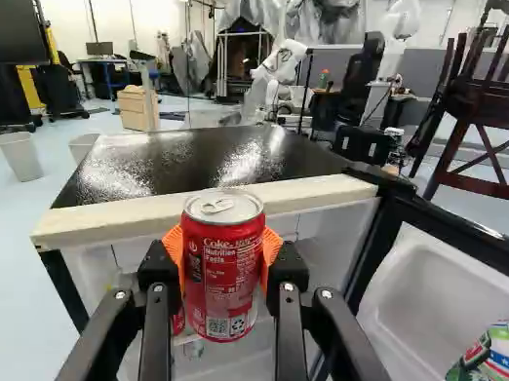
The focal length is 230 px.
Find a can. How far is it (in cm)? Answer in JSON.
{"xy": [223, 220], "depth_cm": 13.8}
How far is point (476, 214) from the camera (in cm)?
171.0
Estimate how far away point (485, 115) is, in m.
1.31
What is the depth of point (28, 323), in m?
0.99
